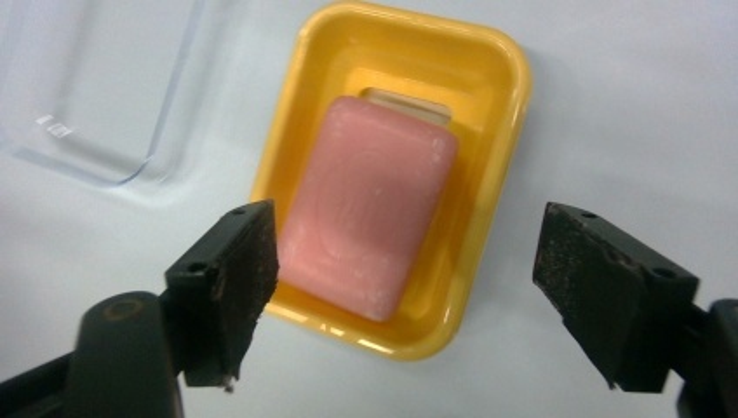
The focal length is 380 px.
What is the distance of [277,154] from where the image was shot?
156 millimetres

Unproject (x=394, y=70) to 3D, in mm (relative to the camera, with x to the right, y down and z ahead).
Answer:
(11, -61, 167)

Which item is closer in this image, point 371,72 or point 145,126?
point 371,72

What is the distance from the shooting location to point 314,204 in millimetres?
143

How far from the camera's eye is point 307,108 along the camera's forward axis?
0.16 meters

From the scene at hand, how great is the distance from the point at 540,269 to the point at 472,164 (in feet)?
0.21

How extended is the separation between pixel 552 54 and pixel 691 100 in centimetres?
6.0

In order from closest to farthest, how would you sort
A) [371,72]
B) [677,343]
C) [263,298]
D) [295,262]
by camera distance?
[677,343] < [263,298] < [295,262] < [371,72]

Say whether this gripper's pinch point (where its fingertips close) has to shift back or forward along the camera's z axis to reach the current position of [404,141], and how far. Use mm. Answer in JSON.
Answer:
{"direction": "forward", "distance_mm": 26}

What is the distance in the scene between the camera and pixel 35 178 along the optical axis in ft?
0.71

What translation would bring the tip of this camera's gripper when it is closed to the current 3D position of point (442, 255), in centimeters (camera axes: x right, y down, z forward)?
(2.1, 1.2, 4.1)

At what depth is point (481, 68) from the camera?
150 mm

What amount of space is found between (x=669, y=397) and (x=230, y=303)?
0.604 ft

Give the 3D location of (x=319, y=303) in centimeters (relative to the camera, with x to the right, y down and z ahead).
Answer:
(-2.0, 3.9, 15.3)

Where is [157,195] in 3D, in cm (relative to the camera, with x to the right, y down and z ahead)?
(-11.3, -0.7, 20.2)

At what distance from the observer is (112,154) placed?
0.679 feet

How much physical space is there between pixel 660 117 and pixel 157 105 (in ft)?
0.80

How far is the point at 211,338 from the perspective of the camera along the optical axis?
0.223 ft

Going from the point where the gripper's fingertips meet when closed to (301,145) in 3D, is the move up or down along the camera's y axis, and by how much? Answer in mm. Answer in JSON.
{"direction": "up", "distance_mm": 34}

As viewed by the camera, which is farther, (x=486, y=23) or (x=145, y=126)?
(x=145, y=126)

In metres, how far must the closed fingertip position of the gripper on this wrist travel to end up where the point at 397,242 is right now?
0.03

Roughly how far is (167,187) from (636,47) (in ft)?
0.77

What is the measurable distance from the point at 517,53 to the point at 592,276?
92 millimetres

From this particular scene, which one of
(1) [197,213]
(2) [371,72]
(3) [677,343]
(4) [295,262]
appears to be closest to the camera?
(3) [677,343]

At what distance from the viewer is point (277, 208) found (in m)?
0.16

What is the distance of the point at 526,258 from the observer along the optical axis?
0.17m
